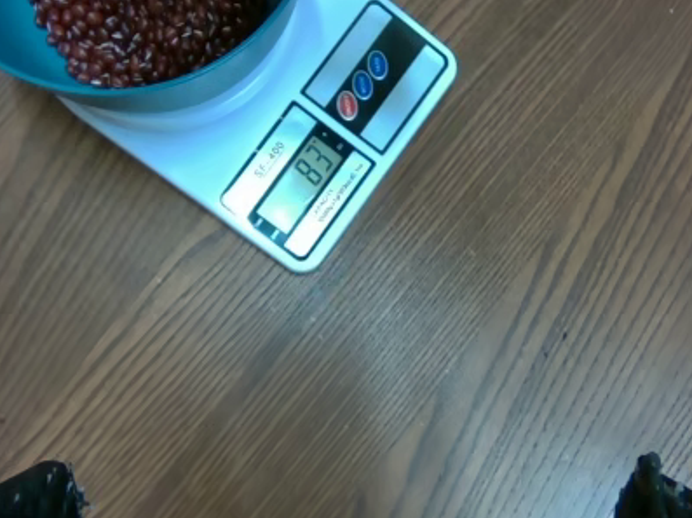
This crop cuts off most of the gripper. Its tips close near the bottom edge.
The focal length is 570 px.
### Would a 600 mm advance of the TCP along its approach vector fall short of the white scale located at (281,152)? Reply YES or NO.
NO

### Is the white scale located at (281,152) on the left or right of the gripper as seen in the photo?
left

